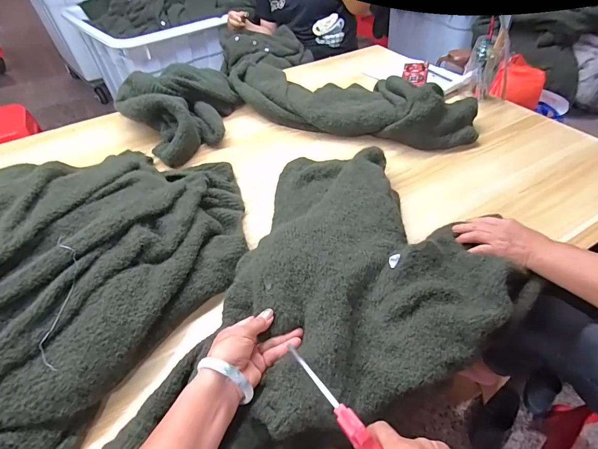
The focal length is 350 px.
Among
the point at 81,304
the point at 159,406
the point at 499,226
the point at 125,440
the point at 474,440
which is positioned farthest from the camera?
the point at 474,440

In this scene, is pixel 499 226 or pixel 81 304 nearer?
pixel 81 304

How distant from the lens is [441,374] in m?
0.41

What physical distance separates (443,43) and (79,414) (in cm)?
197.6

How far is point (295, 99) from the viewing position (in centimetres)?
88.7

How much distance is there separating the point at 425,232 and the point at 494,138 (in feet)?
1.26

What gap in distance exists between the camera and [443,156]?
823 mm

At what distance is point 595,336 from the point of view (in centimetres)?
60.0

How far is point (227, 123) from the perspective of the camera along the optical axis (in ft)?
3.10

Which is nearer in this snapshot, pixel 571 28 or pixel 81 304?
pixel 81 304

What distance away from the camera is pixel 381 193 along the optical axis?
0.63 m

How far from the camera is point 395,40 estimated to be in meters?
2.03

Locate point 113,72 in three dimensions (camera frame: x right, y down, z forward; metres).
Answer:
(-0.842, -0.693, 1.601)

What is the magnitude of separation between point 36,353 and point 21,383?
0.03m

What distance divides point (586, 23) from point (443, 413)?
1.29 m

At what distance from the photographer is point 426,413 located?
1.08 m

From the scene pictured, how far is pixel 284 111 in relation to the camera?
35.27 inches

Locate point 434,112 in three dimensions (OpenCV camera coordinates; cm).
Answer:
(29.6, -24.4, 77.2)

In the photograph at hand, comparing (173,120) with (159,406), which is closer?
(159,406)

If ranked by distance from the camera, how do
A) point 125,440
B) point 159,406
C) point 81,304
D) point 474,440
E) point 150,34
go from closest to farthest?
point 125,440 → point 159,406 → point 81,304 → point 474,440 → point 150,34

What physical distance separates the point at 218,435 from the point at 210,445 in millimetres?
12

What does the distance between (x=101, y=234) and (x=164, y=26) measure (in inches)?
47.14

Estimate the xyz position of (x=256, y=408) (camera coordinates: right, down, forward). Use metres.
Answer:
(-0.048, 0.208, 0.399)
